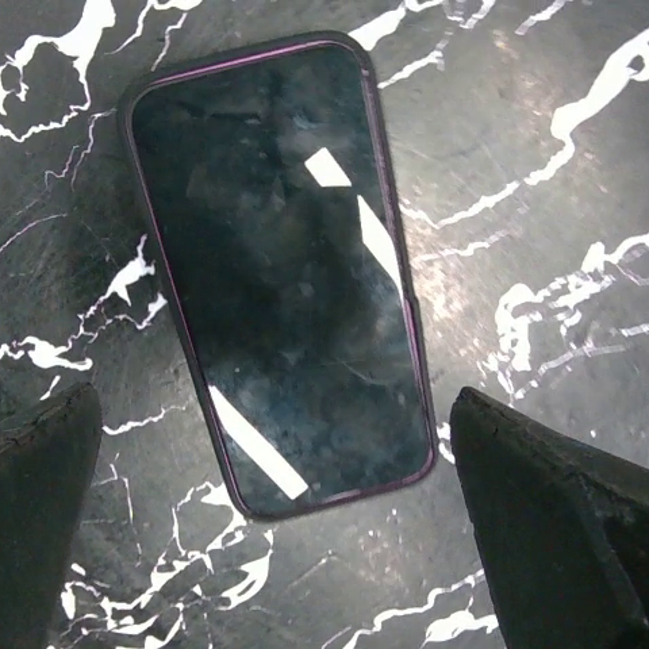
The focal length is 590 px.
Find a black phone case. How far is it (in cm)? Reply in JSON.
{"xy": [235, 57], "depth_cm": 16.3}
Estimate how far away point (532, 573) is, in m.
0.100
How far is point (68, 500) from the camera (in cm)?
12.7
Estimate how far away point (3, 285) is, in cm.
18.6
